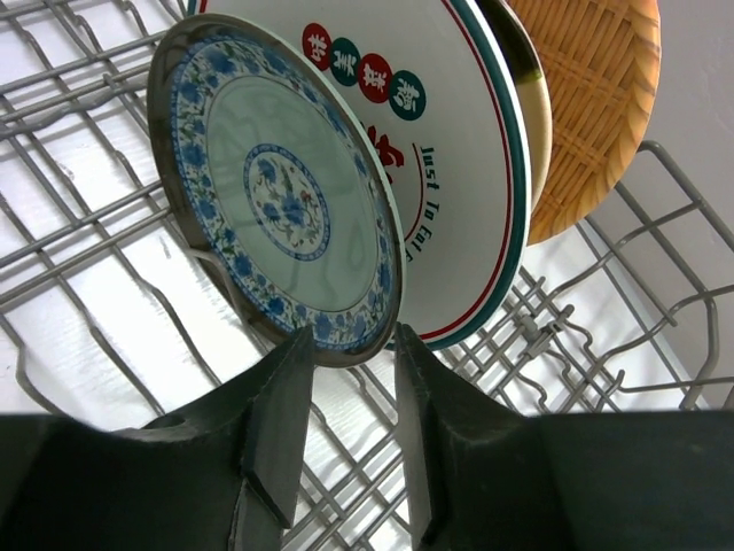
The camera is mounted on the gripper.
What depth would a depth sensor at the camera report for pixel 367,304?
7.3in.
What depth would a depth sensor at the camera report for the larger white plate at 459,172?
5.9in.
What depth would a depth sensor at the camera report for pixel 690,71?
11.8in.
What depth would a depth sensor at the camera report for pixel 202,465?
2.2in.
What depth would a depth sensor at the camera report for the teal patterned plate at 281,201?
7.7in.
What depth would a depth sensor at the camera report for the orange-tan plate at 596,103?
7.6in.
What's the distance to the dish rack at 93,264 from the camera position?
8.9in.
What's the depth to pixel 263,331?
9.6in.
